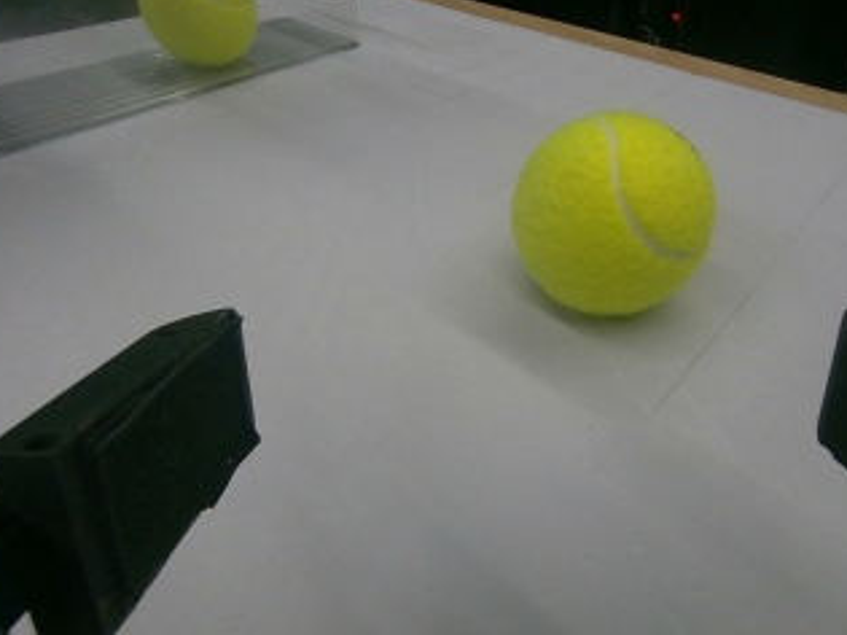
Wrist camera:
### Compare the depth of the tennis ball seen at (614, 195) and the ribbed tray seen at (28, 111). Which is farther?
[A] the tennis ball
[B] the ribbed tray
B

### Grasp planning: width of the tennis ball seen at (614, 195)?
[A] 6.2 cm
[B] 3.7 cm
A

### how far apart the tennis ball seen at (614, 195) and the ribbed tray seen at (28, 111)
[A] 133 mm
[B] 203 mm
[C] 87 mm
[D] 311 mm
D

